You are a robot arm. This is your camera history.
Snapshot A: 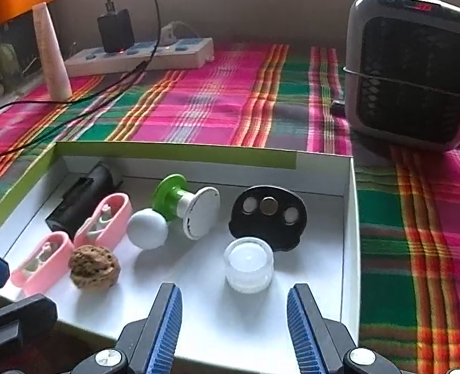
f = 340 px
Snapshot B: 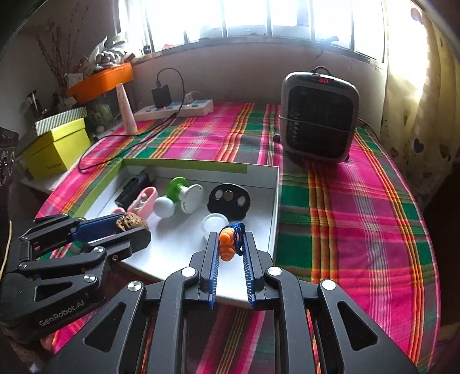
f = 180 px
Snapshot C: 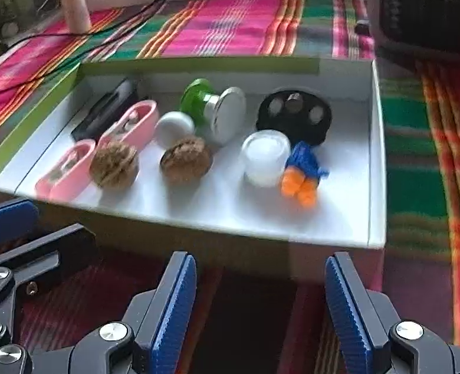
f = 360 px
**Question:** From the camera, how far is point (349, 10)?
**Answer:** About 368mm.

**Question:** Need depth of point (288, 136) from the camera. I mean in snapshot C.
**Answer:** About 208mm.

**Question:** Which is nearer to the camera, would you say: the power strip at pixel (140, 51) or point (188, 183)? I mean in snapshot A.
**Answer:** Point (188, 183).

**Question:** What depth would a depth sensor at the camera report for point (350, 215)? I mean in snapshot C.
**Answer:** About 180mm.

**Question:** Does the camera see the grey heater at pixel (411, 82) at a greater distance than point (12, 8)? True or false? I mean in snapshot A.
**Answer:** False.

